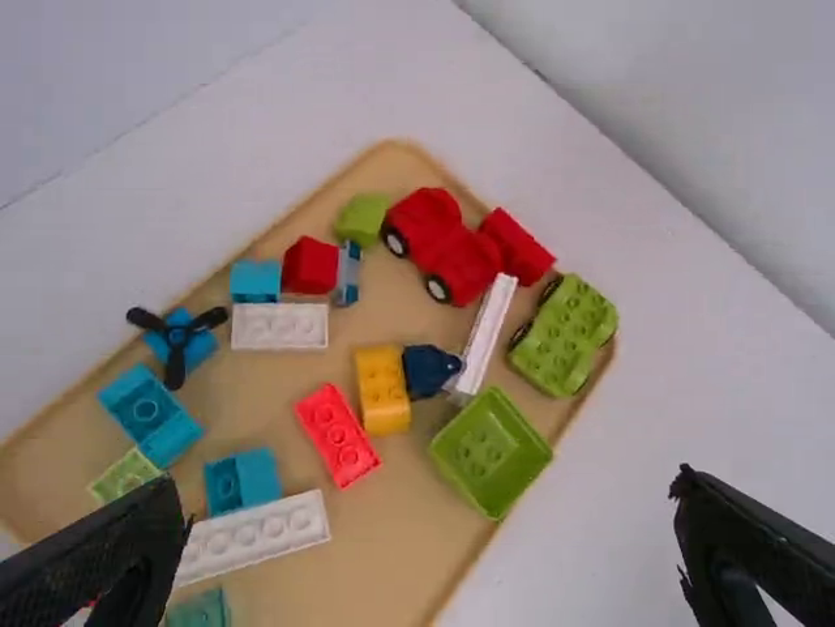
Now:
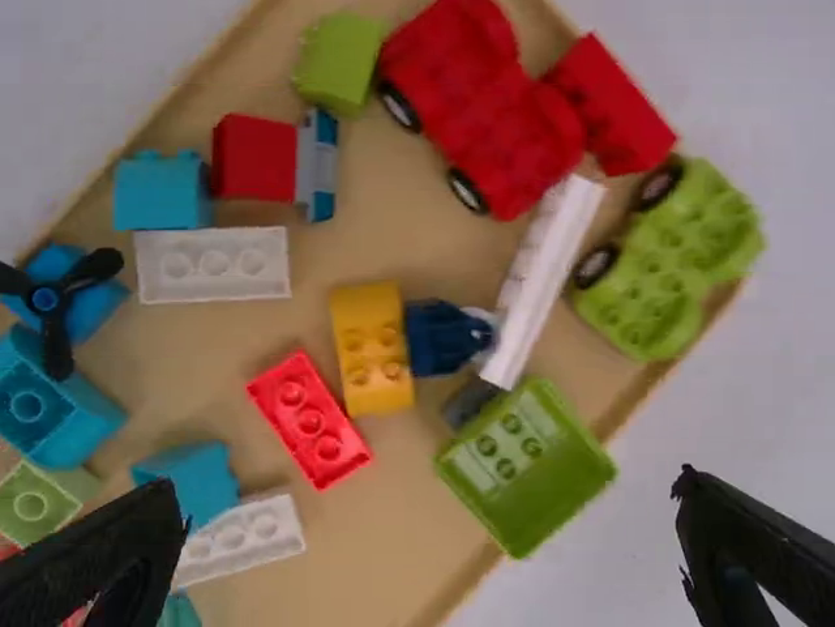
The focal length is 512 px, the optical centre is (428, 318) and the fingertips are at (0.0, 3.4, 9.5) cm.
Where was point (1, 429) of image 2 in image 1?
[125, 424]
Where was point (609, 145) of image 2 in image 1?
[517, 265]
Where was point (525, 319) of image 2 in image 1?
[479, 355]
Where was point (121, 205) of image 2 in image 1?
[235, 279]
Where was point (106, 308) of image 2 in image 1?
[207, 352]
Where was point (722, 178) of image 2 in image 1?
[586, 283]
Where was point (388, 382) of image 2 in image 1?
[394, 399]
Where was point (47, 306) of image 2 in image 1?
[177, 340]
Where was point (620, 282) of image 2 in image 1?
[536, 341]
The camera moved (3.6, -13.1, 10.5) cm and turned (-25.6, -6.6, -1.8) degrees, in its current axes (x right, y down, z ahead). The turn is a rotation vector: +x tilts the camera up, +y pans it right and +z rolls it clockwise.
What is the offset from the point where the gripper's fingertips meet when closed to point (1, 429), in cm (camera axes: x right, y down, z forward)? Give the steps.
In image 1: (125, 424)
Lens distortion: small
Corrected for the turn = (125, 424) rotated by (25.6, 6.6, 1.8) degrees = (198, 183)
Shift in y = 183 − 429 = -246 px
Pixels from centre = 183 − 318 = -135 px
Depth = (focal length × move down − pixels from centre × move ahead) / shift = (512 × (-13.1) − (-135) × 10.5) / (-246) = (-6707.2 − (-1417.5)) / (-246) = -5289.7 / (-246) = 21.5 cm
Right of the camera ≈ -18.2 cm
Down from the camera ≈ 4.7 cm
Offset = (right, down, depth) − fingertips = (-18.2, 4.7, 21.5) − (0.0, 3.4, 9.5) = (-18.2, 1.3, 12.0) cm
Between the fingers? no
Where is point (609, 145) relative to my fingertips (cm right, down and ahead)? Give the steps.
In image 1: (517, 265)
Lens distortion: small
Corrected for the turn = (517, 265) rotated by (25.6, 6.6, 1.8) degrees = (607, 3)
Shift in y = 3 − 145 = -142 px
Pixels from centre = 3 − 318 = -315 px
Depth = (focal length × move down − pixels from centre × move ahead) / shift = (512 × (-13.1) − (-315) × 10.5) / (-142) = (-6707.2 − (-3307.5)) / (-142) = -3399.7 / (-142) = 23.9 cm
Right of the camera = (x − centre x) × depth / focal length = (609 − 428) × 23.9 / 512 = 8.4 cm
Down from the camera = (y − centre y) × depth / focal length = (145 − 318) × 23.9 / 512 = -8.1 cm
Offset = (right, down, depth) − fingertips = (8.4, -8.1, 23.9) − (0.0, 3.4, 9.5) = (8.4, -11.5, 14.4) cm
Between the fingers? no
